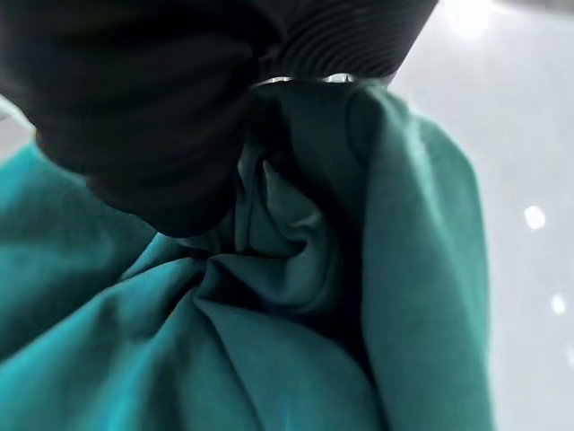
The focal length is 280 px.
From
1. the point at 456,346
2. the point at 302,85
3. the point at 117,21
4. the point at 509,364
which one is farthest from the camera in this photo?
the point at 509,364

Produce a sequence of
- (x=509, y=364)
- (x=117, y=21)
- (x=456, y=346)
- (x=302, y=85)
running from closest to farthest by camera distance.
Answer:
(x=117, y=21)
(x=456, y=346)
(x=302, y=85)
(x=509, y=364)

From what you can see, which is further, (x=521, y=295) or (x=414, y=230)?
(x=521, y=295)

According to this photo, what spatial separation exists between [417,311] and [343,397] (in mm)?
33

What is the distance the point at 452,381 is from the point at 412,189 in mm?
48

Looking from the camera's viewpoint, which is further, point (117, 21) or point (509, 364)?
point (509, 364)

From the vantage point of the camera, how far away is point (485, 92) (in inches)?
8.19

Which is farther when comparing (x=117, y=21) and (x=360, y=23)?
(x=360, y=23)

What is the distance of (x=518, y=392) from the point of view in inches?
6.01

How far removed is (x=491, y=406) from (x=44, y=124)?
0.12 meters

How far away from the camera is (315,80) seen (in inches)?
3.76

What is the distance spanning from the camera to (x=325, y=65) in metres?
0.09

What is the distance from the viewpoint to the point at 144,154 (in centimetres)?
7.1

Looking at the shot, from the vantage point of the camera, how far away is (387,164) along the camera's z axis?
0.257 feet

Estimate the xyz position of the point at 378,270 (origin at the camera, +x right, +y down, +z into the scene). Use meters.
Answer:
(0.029, 0.012, 0.078)

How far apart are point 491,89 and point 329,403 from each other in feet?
0.80

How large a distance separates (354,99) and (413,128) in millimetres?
19

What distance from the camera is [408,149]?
78 millimetres

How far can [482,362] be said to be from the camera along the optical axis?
0.227 ft

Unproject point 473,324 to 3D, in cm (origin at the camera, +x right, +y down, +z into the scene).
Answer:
(4.9, 2.4, 6.9)

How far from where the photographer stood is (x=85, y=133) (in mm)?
64

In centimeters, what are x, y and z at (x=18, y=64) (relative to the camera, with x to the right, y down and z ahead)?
(-4.7, -3.0, 5.1)

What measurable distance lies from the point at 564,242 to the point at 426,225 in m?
0.17
